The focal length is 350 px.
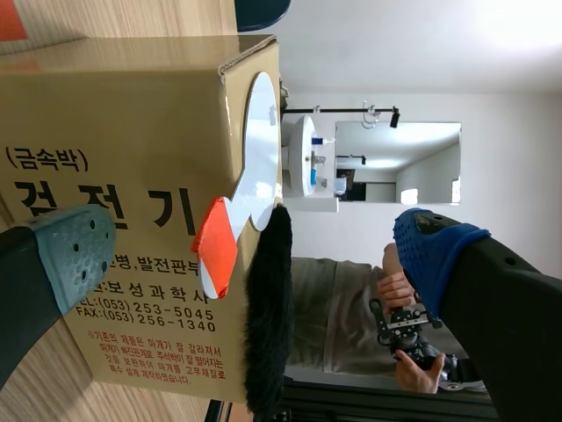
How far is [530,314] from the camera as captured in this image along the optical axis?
0.208 ft

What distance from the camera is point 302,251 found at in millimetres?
2506

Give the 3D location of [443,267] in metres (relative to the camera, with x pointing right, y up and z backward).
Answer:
(0.040, -0.015, -0.088)

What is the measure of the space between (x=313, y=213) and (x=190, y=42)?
234.0 centimetres

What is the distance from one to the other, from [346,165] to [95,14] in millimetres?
2650

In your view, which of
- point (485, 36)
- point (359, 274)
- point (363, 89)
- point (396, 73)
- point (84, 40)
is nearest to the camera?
point (84, 40)

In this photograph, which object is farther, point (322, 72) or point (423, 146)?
point (423, 146)

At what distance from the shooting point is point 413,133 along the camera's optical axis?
2.52 meters

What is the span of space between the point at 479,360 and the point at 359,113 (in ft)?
8.53

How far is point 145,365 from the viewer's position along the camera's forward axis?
7.26 inches

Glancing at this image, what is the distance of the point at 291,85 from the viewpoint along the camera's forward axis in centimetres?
238.5

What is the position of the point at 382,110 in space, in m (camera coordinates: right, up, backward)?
(0.502, 0.516, -1.794)

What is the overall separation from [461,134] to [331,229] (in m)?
1.11

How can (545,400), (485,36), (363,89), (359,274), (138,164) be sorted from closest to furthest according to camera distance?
(545,400) → (138,164) → (359,274) → (485,36) → (363,89)

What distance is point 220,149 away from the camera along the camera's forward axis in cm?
11.3

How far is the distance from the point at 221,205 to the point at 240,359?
0.311 ft

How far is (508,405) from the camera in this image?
0.07 meters

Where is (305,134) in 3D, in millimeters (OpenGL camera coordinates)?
(123, 488, -2270)

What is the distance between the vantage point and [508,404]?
0.226 feet

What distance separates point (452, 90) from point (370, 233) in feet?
3.67

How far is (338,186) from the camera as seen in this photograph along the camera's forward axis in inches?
100.66
